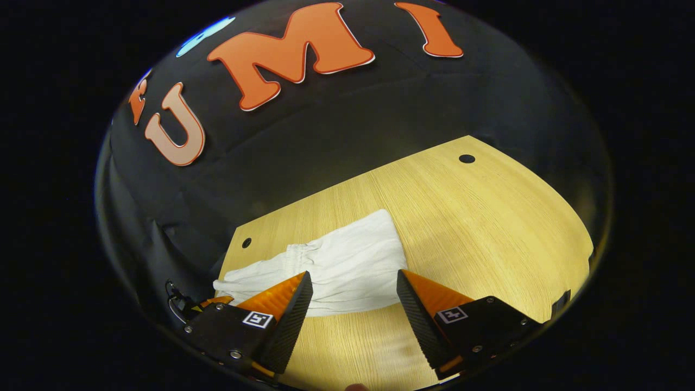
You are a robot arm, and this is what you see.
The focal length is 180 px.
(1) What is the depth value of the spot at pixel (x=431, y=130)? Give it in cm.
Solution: approx. 46.5cm
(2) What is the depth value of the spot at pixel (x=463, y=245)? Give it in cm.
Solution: approx. 26.9cm
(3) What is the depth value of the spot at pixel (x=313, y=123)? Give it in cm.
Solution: approx. 39.9cm
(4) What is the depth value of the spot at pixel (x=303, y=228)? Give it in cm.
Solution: approx. 50.8cm
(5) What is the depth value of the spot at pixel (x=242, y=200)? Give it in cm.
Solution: approx. 55.9cm
